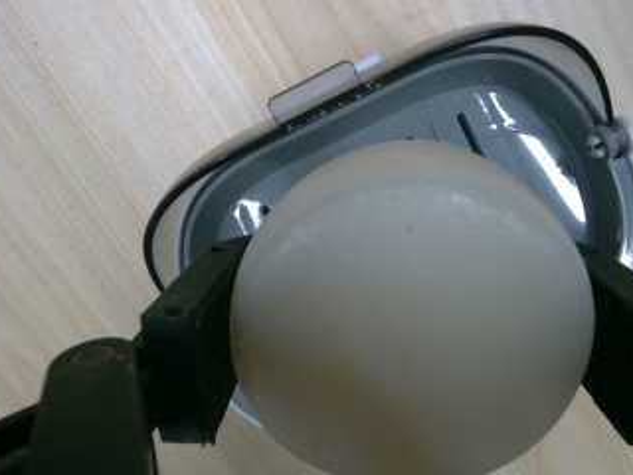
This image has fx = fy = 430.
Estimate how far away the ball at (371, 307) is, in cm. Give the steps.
True span ~ 6.3 cm
Edges: (232, 307), (592, 307)
Span in pixels = 592 - 232 = 360 px
Depth = focal length * true span / span in pixels = 430 * 6.3 / 360 = 7.5 cm
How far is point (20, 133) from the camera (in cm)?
15.5
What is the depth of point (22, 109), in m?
0.153
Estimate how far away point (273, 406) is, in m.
0.079
